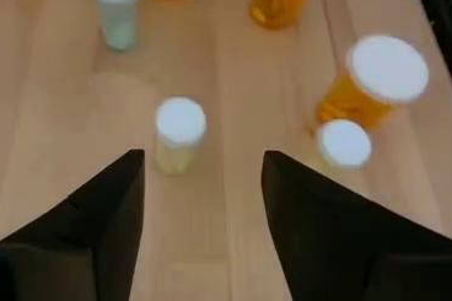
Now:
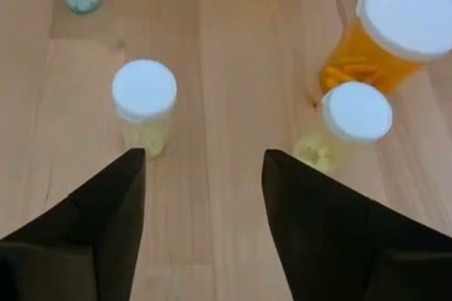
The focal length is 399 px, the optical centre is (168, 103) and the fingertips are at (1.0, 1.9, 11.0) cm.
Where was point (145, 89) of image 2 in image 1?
[172, 114]
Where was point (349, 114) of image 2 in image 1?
[338, 145]
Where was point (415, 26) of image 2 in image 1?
[390, 77]
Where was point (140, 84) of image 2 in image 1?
[170, 110]
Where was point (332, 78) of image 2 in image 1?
[327, 112]
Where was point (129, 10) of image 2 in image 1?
[159, 49]
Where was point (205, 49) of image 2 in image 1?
[222, 84]
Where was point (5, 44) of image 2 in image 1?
[56, 77]
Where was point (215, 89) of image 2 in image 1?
[230, 117]
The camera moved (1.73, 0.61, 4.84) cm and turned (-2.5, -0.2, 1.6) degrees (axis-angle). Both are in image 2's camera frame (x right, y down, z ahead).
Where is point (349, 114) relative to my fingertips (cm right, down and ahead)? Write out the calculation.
Match in image 1: (338, 145)
Lens distortion: small
With the camera's turn undone = (338, 145) rotated by (2.5, 0.2, -1.6) degrees = (340, 123)
Shift in x = 340 - 349 = -9 px, too small to triangulate
Depth by eye ≈ 16.3 cm
Right of the camera = (x - centre x) · depth / focal length = (349 - 168) · 16.3 / 399 = 7.4 cm
Down from the camera = (y - centre y) · depth / focal length = (114 - 103) · 16.3 / 399 = 0.4 cm
Offset = (right, down, depth) - fingertips = (7.4, 0.4, 16.3) - (1.0, 1.9, 11.0) = (6.4, -1.5, 5.3) cm
Would the fingertips close on that exact spot? no
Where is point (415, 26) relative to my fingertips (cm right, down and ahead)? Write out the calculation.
Match in image 1: (390, 77)
Lens distortion: small
With the camera's turn undone = (390, 77) rotated by (2.5, 0.2, -1.6) degrees = (392, 53)
Shift in y = 53 - 26 = 27 px
Pixels from centre = 53 - 103 = -50 px
Depth = (focal length · move down - pixels from centre · move ahead) / shift = (399 · 0.61 - (-50) · 4.84) / 27 = (243.39 - (-242)) / 27 = 485.39 / 27 = 18.0 cm
Right of the camera ≈ 11.3 cm
Down from the camera ≈ -3.5 cm
Offset = (right, down, depth) - fingertips = (11.3, -3.5, 18.0) - (1.0, 1.9, 11.0) = (10.3, -5.4, 7.0) cm
Would the fingertips close on that exact spot? no
